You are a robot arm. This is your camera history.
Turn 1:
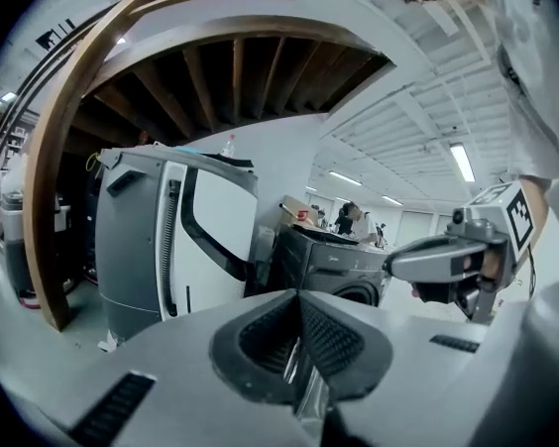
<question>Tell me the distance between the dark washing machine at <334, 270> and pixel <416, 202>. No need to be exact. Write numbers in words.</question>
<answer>six hundred two centimetres</answer>
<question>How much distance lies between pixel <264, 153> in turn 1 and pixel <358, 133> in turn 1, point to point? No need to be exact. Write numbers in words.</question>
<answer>one hundred seventy-nine centimetres</answer>
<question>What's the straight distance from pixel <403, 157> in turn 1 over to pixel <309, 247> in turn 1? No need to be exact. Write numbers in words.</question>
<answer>three hundred twenty-one centimetres</answer>
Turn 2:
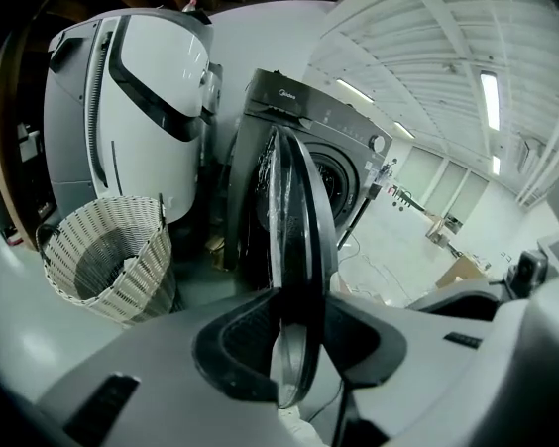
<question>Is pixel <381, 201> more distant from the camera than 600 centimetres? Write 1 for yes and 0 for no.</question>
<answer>0</answer>
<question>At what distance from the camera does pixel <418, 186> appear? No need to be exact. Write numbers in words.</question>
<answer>four hundred three centimetres</answer>
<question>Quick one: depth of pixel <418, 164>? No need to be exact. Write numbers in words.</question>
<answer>three hundred ninety-three centimetres</answer>
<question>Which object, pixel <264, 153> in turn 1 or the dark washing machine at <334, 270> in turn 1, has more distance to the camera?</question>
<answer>pixel <264, 153> in turn 1</answer>
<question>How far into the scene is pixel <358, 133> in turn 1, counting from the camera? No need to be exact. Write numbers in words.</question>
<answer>two hundred seventeen centimetres</answer>
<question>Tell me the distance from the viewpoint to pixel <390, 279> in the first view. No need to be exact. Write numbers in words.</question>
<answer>seventy centimetres</answer>
